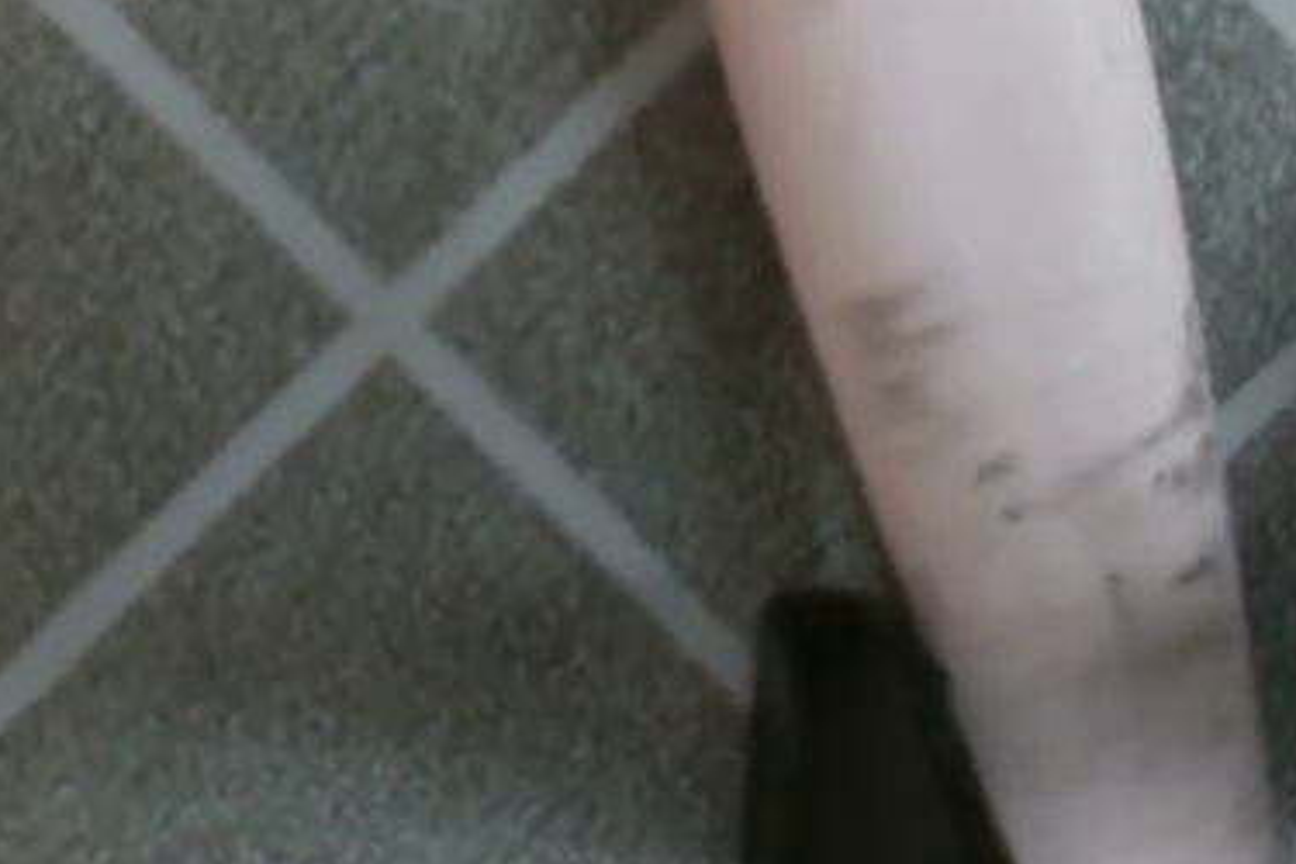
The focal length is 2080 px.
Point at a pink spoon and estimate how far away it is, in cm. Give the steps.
Location: (959, 222)
Edges: (847, 447), (1205, 352)
Size in the image = √((1205 − 847)² + (447 − 352)²) = 370 px
True size ≈ 1.9 cm
Depth = focal length × true size / size in the image = 2080 × 1.9 / 370 = 10.7 cm
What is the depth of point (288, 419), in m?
0.125
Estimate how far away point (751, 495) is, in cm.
12.8
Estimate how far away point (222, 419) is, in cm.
12.5
